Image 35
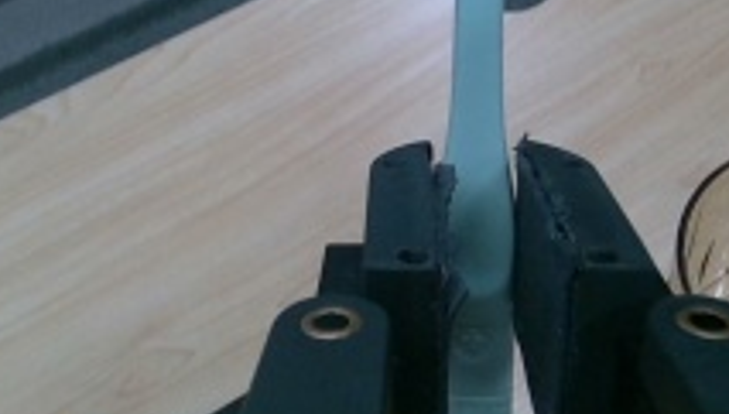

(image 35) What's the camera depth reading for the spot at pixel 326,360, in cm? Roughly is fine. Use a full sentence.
The photo places the spot at pixel 326,360 at a depth of 7 centimeters.
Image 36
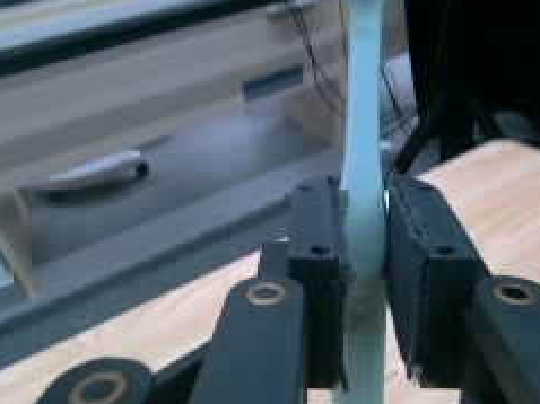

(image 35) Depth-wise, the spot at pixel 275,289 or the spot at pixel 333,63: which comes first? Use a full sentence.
For the spot at pixel 275,289 versus the spot at pixel 333,63, closer to the camera is the spot at pixel 275,289.
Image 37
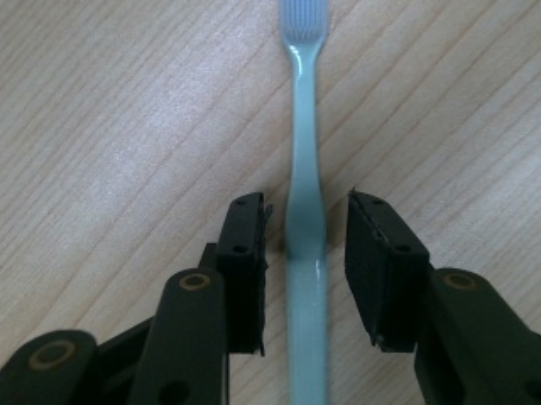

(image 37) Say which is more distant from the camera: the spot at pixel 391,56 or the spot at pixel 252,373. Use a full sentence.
Of the spot at pixel 391,56 and the spot at pixel 252,373, the one farther from the camera is the spot at pixel 252,373.
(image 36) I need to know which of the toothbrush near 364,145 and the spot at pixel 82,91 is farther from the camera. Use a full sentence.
Of the two, the toothbrush near 364,145 and the spot at pixel 82,91, the farther is the spot at pixel 82,91.
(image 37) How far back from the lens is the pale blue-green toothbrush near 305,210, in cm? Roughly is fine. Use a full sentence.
The pale blue-green toothbrush near 305,210 has a depth from the camera of 11 centimeters.
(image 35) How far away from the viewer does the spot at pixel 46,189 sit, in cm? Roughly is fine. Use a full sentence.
The spot at pixel 46,189 appears at a camera distance of 37 centimeters.
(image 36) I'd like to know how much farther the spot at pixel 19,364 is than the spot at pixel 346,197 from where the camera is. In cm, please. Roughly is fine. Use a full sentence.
The difference in camera distance, the spot at pixel 19,364 minus the spot at pixel 346,197, is 32 centimeters.
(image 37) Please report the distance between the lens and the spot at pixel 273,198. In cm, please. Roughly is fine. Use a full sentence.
Measured from the camera, the spot at pixel 273,198 is 11 centimeters away.
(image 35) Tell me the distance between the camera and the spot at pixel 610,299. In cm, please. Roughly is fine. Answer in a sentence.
The camera's distance to the spot at pixel 610,299 comes out to 8 centimeters.
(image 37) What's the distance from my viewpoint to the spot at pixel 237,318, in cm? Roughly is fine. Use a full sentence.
The range from the camera to the spot at pixel 237,318 is 7 centimeters.
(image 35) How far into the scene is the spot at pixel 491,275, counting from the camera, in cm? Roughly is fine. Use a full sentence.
Looking through the camera, the spot at pixel 491,275 is about 10 centimeters away.
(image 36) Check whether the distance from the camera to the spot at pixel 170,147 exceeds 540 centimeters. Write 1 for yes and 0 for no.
0
